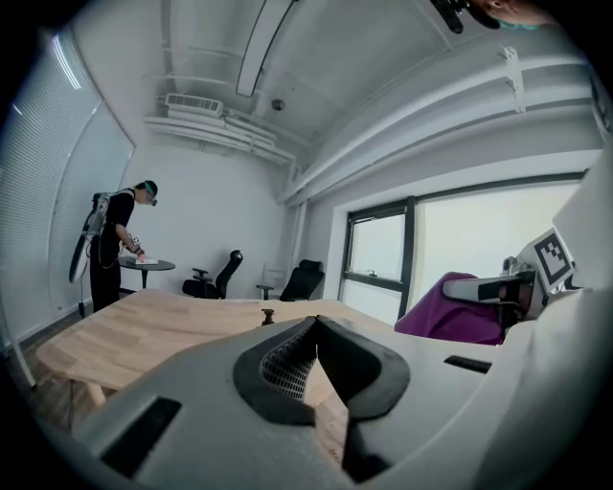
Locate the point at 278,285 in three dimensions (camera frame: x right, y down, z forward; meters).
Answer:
(-0.619, 0.725, 2.541)

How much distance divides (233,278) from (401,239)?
246.9 centimetres

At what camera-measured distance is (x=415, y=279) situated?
3.874 ft

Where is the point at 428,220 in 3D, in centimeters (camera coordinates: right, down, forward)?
(111.2, -24.2, 116.5)

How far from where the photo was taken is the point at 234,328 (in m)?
0.507

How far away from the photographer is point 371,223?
1.763 meters

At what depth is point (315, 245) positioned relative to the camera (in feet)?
7.203

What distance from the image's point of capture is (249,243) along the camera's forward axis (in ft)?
7.750

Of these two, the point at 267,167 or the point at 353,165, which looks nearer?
the point at 353,165

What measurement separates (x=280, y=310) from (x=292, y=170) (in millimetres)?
2222

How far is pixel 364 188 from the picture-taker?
59.18 inches

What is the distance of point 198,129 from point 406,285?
3.435 meters

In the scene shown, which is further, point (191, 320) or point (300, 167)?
point (300, 167)

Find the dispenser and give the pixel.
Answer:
(268, 315)

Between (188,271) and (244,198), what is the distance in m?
1.514

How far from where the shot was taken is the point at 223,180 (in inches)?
83.87

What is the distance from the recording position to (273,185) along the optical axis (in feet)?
8.485

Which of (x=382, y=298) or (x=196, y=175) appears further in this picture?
(x=196, y=175)
